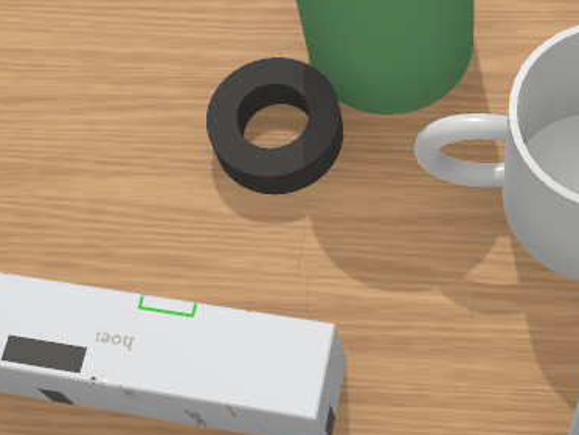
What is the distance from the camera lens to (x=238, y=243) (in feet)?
1.661

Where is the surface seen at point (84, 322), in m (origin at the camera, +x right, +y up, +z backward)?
(-0.077, -0.040, -0.449)

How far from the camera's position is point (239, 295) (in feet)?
1.630

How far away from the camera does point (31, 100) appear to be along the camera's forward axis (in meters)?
0.549

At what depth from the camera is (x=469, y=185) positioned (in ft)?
1.586

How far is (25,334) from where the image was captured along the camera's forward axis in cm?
45.0

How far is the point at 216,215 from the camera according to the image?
0.513 meters

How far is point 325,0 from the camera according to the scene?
1.475 feet

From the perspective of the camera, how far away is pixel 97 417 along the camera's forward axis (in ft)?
1.589

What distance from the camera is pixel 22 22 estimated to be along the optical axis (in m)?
0.567
